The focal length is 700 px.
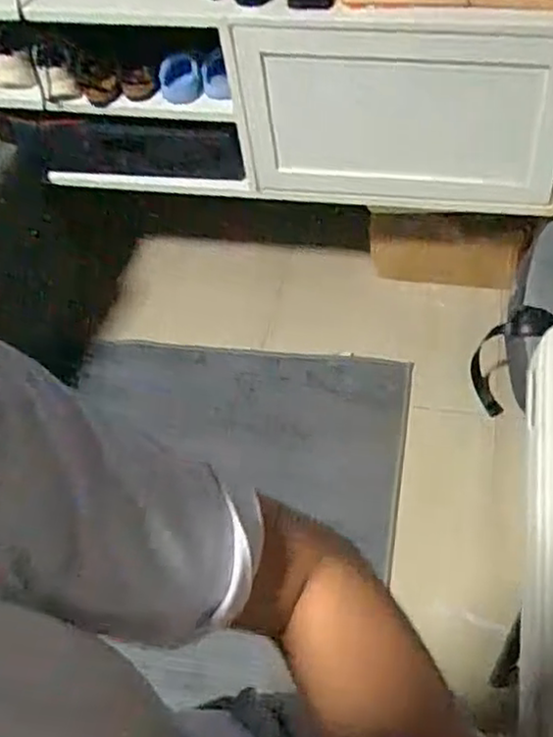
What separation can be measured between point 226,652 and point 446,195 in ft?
3.021

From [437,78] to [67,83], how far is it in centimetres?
64.5

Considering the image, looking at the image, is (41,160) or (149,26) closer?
(149,26)

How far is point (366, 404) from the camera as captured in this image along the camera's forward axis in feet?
4.525

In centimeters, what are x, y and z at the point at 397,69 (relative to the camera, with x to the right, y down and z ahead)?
(19.9, -47.9, 111.2)

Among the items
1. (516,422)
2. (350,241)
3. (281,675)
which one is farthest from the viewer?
(350,241)

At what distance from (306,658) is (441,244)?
4.217 feet

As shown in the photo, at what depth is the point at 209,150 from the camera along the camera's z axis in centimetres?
133.2

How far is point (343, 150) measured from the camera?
1.252 metres

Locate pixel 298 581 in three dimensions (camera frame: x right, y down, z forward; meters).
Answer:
(0.014, 0.116, 0.380)

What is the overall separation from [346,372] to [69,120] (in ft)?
2.269

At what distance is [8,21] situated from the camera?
123.5cm

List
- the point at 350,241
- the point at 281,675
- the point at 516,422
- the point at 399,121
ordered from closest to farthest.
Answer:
1. the point at 281,675
2. the point at 399,121
3. the point at 516,422
4. the point at 350,241

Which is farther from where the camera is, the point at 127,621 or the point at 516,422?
the point at 516,422

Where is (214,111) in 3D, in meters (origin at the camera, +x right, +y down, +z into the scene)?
(-0.101, -0.450, 1.261)

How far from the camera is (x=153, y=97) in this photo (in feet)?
4.172

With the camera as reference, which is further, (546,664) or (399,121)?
(399,121)

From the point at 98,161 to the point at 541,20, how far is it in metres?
0.836

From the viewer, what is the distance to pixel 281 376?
1.441 metres

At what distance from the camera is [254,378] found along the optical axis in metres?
1.437

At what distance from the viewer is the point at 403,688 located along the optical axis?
0.369m

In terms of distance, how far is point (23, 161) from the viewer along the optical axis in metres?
1.419

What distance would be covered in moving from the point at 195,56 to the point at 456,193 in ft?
1.652
